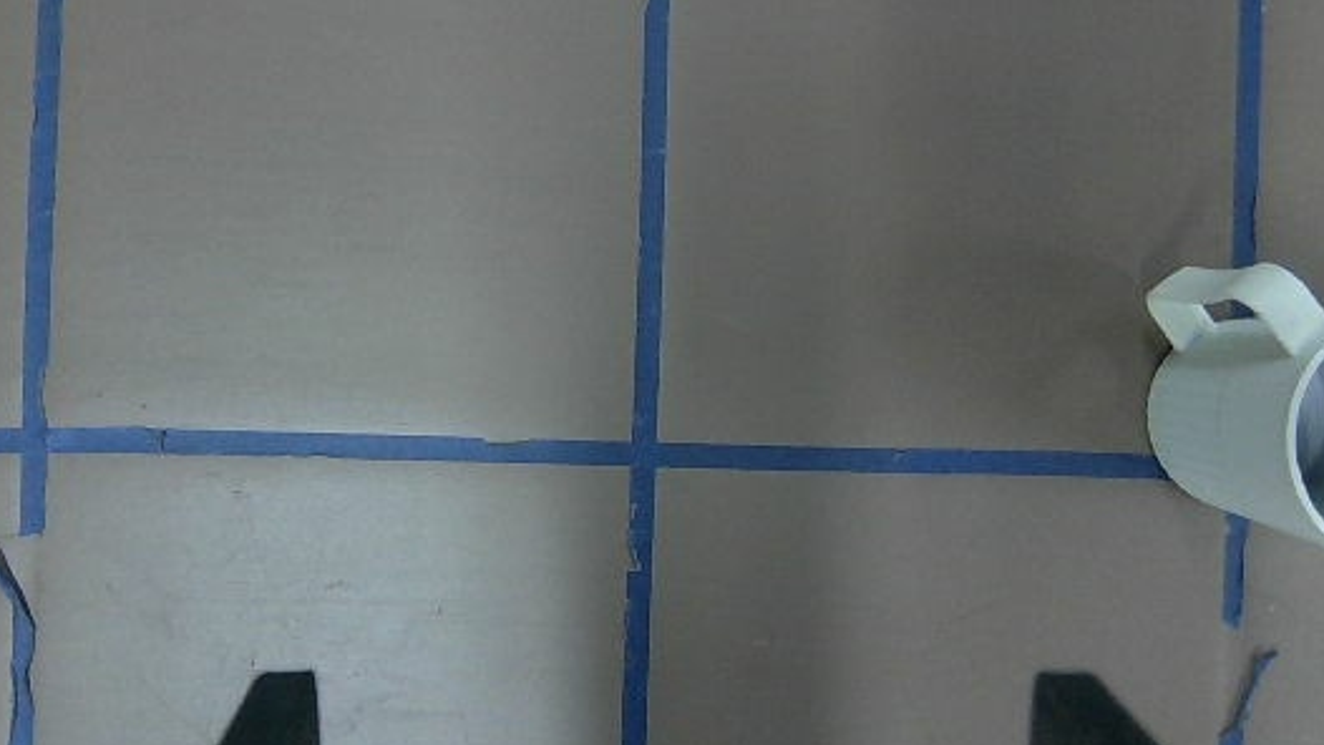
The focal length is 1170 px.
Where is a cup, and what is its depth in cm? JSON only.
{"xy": [1259, 401], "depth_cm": 39.6}
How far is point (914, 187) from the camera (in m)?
0.470
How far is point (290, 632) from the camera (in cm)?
46.1
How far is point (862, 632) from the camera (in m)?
0.467
